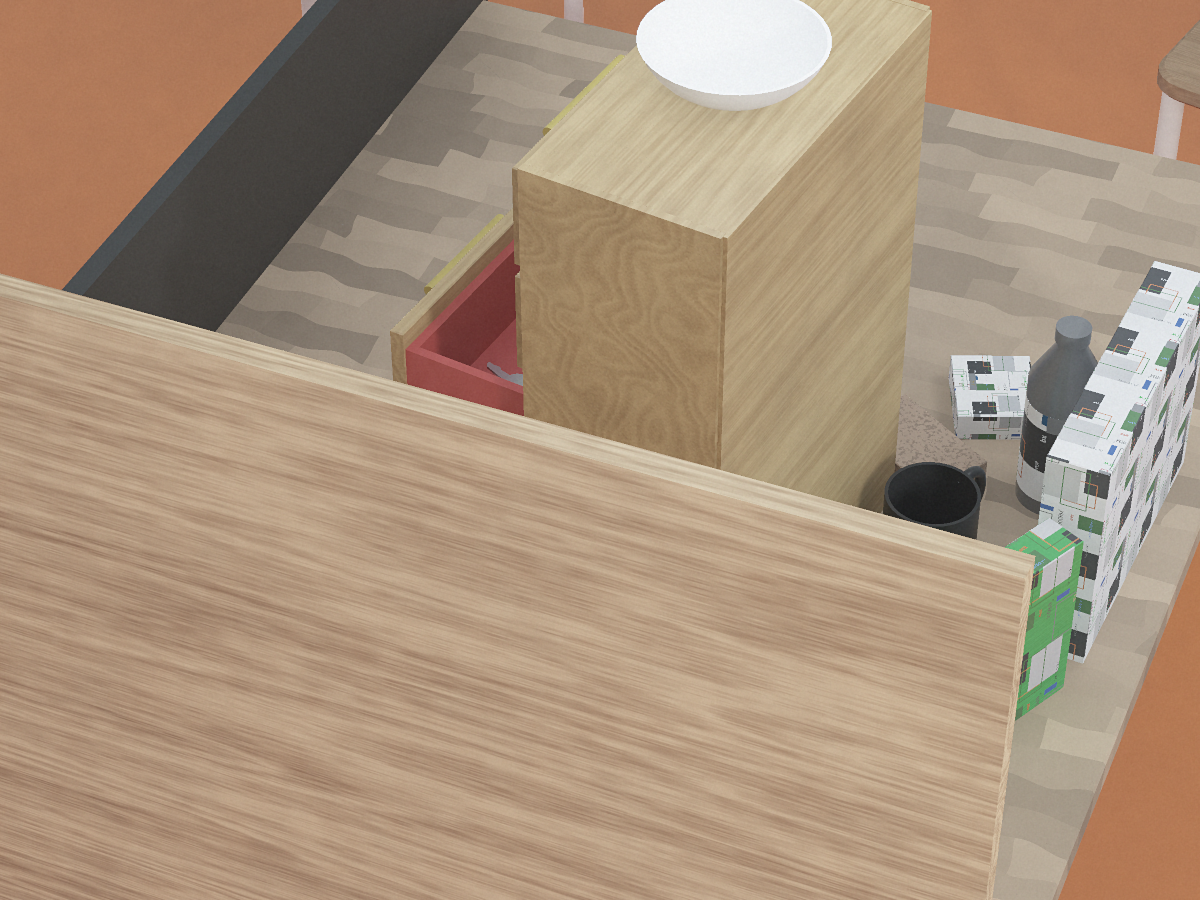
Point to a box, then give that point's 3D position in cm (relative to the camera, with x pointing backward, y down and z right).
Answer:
(988, 396), at (-271.1, -4.8, 34.6)

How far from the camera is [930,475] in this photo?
8.435 feet

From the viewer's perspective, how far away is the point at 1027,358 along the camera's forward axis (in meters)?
2.750

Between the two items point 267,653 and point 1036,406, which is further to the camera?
point 1036,406

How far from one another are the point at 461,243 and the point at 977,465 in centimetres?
58.1

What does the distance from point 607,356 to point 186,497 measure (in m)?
0.399

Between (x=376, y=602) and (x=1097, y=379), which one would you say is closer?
(x=376, y=602)

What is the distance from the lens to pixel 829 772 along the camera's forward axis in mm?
1884

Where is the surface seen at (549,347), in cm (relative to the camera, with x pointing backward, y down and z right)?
(-226.3, -7.6, -3.8)

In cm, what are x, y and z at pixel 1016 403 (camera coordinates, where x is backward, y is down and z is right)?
(-270.3, -4.1, 36.9)

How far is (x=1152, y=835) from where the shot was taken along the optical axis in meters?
3.337

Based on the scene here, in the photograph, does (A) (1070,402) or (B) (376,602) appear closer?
(B) (376,602)

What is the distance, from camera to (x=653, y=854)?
2002 millimetres

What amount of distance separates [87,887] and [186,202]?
684mm

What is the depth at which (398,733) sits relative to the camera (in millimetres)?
2028

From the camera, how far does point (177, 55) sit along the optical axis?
14.686 feet

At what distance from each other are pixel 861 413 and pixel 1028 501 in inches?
8.66

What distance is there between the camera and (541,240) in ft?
7.220
